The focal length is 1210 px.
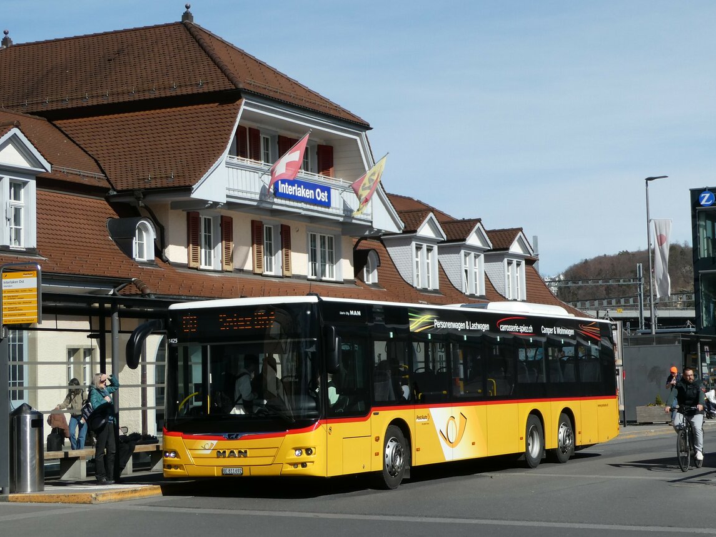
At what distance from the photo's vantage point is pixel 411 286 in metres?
44.4

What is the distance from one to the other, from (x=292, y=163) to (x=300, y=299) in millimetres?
17112

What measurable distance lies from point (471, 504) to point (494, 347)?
19.7 ft

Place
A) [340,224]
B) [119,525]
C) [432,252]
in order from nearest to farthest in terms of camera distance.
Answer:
[119,525] < [340,224] < [432,252]

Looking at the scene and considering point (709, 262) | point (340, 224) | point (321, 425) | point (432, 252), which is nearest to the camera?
point (321, 425)

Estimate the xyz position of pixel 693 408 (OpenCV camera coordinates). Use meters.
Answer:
(5.72, 2.39, 20.58)

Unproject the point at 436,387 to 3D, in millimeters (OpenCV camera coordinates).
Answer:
(1275, 1923, 19520)

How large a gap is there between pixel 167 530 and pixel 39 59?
29180 millimetres

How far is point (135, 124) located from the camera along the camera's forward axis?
34.1m

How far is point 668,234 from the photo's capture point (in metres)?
55.0

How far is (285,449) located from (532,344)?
772 cm

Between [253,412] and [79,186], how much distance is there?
15.0 m

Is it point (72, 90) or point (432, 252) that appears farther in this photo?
point (432, 252)

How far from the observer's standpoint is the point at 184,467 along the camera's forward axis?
1712cm

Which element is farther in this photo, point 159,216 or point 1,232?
point 159,216

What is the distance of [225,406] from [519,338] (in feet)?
24.0

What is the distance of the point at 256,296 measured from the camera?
32741mm

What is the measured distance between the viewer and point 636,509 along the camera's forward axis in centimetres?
1477

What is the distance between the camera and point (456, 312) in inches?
807

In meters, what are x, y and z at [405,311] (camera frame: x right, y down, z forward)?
(0.75, 0.67, 19.02)

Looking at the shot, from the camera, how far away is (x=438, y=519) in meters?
14.1

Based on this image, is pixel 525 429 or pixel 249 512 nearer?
pixel 249 512

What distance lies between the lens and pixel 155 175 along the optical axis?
3198 centimetres
